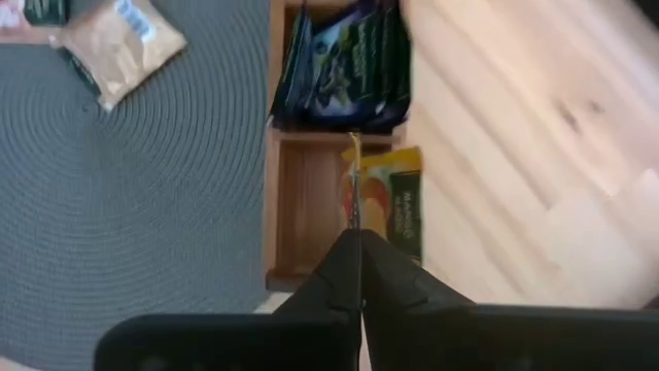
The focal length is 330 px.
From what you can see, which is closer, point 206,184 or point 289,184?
point 289,184

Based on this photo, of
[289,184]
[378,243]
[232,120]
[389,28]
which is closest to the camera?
[378,243]

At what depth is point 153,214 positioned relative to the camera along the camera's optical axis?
0.237 metres

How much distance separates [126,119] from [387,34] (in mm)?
194

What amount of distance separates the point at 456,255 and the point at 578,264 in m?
0.084

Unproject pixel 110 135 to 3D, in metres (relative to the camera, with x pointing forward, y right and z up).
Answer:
(0.239, -0.156, 0.037)

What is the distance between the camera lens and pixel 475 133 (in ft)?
0.761

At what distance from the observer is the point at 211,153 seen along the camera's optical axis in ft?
0.775

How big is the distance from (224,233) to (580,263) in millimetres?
249

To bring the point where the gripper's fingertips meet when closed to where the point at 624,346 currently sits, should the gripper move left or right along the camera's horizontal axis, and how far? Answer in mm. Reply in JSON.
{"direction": "right", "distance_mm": 22}

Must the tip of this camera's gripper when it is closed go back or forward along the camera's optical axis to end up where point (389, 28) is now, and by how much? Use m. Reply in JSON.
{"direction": "forward", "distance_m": 0.045}

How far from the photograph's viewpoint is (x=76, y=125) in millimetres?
239

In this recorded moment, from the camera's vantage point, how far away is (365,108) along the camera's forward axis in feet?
0.545

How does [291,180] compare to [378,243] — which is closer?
[378,243]

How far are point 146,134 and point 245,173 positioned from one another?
77 mm

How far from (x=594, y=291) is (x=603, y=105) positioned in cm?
12.9

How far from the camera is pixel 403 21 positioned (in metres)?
0.155

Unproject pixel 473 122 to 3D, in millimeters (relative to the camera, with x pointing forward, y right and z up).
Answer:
(232, 102, 45)

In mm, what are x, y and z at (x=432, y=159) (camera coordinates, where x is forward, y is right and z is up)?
(233, 74, 19)

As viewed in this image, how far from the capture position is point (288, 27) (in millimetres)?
189

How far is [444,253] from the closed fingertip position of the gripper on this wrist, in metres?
0.145

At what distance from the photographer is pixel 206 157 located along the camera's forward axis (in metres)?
0.236

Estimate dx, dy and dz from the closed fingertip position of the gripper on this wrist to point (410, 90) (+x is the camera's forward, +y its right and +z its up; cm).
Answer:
(4.6, 2.8, 6.4)

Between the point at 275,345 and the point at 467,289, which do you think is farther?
the point at 467,289

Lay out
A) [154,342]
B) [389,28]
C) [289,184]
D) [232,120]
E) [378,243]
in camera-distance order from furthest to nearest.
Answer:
1. [232,120]
2. [289,184]
3. [389,28]
4. [378,243]
5. [154,342]

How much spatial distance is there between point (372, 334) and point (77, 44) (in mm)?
273

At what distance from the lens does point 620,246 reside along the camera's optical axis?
228 mm
